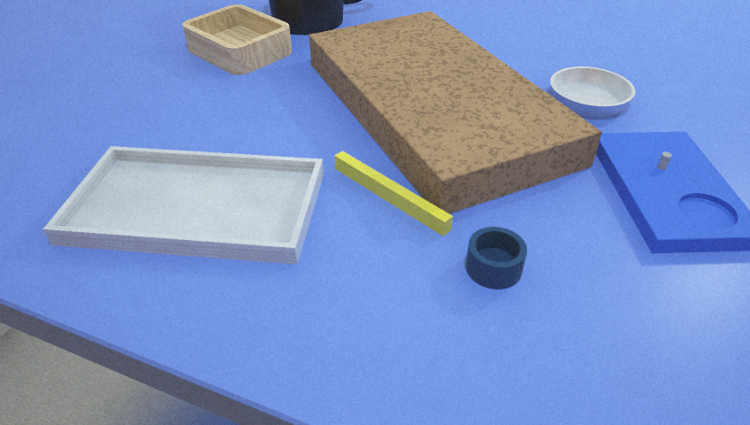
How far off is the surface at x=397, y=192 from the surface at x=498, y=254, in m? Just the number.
0.08

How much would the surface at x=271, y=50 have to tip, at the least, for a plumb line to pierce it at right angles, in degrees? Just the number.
90

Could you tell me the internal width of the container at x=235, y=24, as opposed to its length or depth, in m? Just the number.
0.06

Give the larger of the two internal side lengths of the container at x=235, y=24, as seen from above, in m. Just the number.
0.08

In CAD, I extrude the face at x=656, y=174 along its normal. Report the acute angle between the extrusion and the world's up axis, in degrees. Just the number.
0

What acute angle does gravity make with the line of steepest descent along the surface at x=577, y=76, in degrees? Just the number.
22

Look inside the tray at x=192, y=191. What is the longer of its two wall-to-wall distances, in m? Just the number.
0.16

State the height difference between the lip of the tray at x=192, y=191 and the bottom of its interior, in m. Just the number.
0.01

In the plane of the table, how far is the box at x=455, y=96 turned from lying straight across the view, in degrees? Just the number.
65

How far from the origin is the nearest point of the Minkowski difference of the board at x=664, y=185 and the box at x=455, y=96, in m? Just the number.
0.01

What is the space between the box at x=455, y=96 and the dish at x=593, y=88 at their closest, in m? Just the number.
0.03

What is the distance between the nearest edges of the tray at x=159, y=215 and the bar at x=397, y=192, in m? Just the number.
0.01

